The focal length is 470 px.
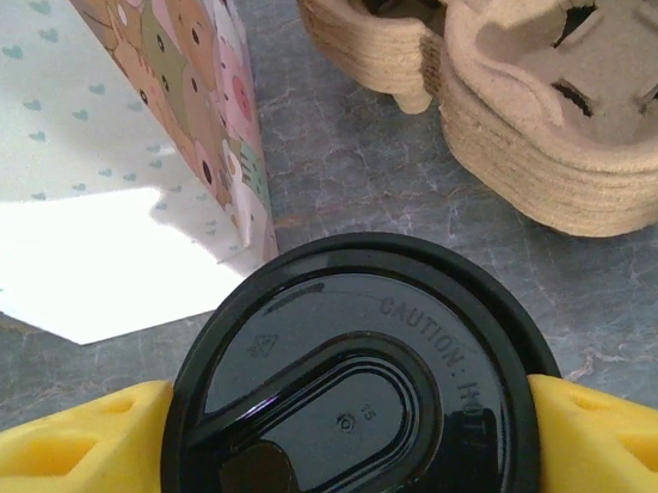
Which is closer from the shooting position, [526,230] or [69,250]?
[69,250]

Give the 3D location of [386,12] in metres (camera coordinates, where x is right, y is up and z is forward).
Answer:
(0.025, 0.101, 0.196)

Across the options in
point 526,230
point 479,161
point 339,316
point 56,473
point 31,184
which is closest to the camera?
point 56,473

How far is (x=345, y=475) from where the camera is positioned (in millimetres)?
84

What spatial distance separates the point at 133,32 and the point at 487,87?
0.363ft

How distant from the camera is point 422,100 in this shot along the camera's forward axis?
0.827 ft

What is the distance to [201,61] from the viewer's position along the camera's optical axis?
0.185m

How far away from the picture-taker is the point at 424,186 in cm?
24.1

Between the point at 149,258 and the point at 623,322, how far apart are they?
195 millimetres

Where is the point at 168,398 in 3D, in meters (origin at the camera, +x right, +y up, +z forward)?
(-0.030, -0.028, 0.089)

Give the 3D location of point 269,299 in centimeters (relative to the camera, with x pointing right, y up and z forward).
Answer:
(-1.2, -1.1, 9.9)

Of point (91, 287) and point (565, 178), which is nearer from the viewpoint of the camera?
point (565, 178)

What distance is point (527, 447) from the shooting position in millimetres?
79

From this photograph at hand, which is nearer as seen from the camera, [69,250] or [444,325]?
[444,325]

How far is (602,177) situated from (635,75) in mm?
57

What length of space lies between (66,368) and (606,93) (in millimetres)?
271

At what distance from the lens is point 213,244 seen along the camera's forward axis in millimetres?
178

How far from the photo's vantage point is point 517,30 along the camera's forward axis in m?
0.180

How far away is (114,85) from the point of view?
0.109m

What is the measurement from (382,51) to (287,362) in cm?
16.1

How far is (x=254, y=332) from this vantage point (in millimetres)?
96

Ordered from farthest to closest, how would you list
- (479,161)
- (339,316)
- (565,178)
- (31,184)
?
(479,161), (565,178), (31,184), (339,316)

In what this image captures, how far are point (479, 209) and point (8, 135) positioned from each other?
0.627ft
